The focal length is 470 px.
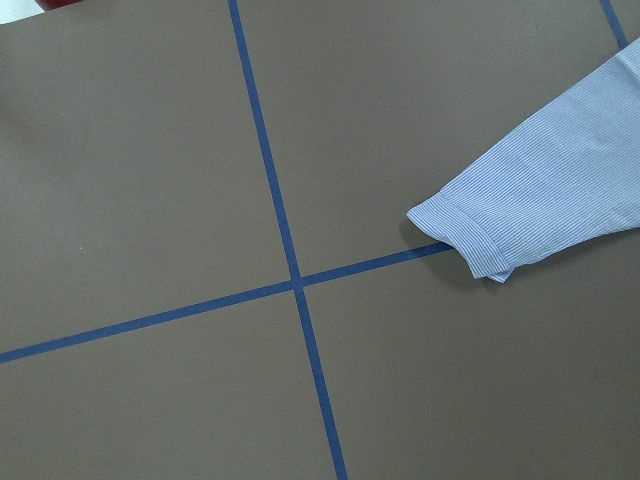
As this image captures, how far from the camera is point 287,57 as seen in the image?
52.1cm

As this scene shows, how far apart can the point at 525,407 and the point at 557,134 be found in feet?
0.901

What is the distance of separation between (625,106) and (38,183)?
63.5cm

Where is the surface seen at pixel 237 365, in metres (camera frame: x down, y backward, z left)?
(0.121, -0.460, 0.082)

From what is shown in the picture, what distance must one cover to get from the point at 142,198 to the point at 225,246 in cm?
10.8

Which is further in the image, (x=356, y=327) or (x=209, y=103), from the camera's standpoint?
(x=209, y=103)

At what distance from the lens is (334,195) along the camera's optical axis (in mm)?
486

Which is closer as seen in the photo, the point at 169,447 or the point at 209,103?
the point at 169,447

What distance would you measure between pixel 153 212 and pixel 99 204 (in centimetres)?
6.2

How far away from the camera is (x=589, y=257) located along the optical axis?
455 millimetres

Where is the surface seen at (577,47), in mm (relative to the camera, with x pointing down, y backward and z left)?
(-210, -499, -277)

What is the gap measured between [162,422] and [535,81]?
0.519m

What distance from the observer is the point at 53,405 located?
18.35 inches

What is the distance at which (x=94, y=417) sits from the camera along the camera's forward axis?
18.15 inches

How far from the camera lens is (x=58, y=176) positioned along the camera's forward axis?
1.687 feet

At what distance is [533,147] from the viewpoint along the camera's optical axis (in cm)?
47.8

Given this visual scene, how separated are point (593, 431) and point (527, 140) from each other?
0.286 meters

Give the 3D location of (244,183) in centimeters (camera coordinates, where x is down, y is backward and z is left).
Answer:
(-6.3, -49.6, 8.1)

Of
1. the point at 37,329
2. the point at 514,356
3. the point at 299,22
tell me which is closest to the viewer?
the point at 514,356

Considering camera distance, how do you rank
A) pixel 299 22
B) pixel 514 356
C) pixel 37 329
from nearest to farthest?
pixel 514 356 → pixel 37 329 → pixel 299 22

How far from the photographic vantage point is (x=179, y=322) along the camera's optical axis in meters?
0.472

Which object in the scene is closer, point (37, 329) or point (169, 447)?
point (169, 447)

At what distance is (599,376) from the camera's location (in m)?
0.433
